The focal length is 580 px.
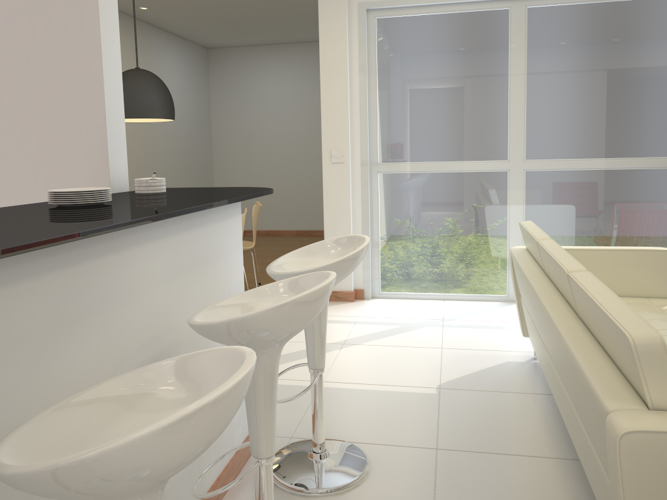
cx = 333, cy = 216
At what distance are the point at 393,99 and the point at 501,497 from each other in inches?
144

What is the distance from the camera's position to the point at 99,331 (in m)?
1.53

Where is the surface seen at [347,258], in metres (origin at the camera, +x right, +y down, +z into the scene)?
(0.05, 0.17, 2.25)

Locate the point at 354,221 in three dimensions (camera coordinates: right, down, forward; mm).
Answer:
(197, 53, 5367)

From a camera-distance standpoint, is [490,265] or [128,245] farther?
[490,265]

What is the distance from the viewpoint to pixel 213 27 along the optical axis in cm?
815

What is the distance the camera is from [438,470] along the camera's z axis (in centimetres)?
249

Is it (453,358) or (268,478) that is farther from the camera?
(453,358)

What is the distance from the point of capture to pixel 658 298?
3.54 meters

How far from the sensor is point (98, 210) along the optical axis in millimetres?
1794

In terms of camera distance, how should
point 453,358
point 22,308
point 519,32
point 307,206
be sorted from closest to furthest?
point 22,308 → point 453,358 → point 519,32 → point 307,206

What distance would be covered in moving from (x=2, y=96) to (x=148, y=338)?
1.67 m

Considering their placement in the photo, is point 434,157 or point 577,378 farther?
point 434,157

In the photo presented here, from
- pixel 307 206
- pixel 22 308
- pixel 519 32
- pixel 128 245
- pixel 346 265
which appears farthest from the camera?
pixel 307 206

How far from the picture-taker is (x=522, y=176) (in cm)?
508

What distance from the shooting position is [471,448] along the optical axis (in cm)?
267

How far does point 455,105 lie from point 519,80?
1.89 ft

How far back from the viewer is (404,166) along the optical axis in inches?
208

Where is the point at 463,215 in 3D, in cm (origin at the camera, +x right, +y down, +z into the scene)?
(118, -1, 523)

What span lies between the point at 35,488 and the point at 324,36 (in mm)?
4773

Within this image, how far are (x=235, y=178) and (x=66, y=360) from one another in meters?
8.62

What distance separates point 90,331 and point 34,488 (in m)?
0.71

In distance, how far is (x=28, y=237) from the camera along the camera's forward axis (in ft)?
3.95
